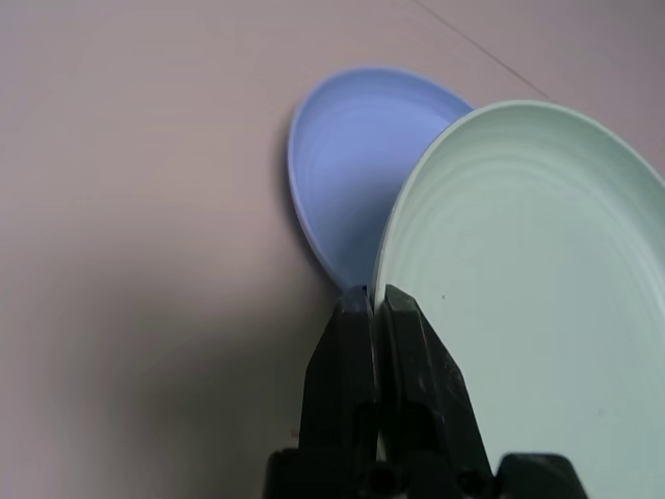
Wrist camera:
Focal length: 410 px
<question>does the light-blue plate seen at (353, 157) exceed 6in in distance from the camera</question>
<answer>yes</answer>
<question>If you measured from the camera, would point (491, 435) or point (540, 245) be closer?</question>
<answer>point (491, 435)</answer>
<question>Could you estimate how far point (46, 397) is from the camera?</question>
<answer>5.6in</answer>
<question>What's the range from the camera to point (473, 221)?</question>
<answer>6.1in</answer>
